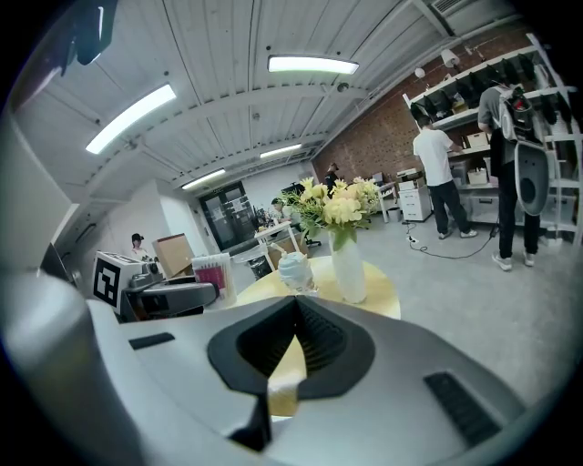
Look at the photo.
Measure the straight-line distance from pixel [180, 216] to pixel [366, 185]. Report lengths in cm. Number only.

438.0

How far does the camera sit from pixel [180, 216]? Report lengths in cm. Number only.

312.0

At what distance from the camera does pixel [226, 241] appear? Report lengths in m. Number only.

4.545

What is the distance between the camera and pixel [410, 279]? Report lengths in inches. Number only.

42.2

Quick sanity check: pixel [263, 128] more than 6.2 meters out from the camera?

No.

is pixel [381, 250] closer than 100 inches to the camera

Yes.

